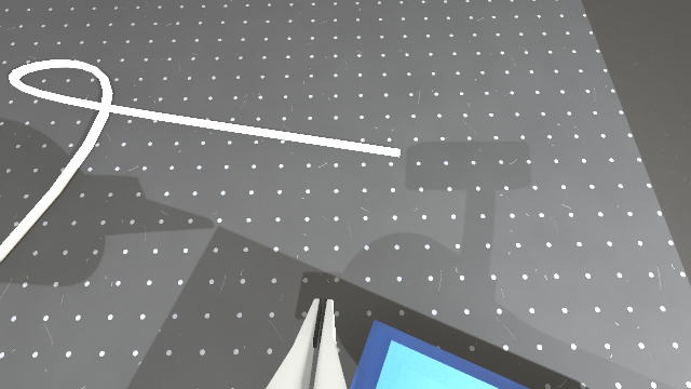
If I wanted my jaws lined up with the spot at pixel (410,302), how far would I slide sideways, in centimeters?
right: 5.4

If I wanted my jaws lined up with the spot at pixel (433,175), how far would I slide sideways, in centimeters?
right: 7.8

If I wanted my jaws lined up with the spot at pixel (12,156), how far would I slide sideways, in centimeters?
left: 26.1

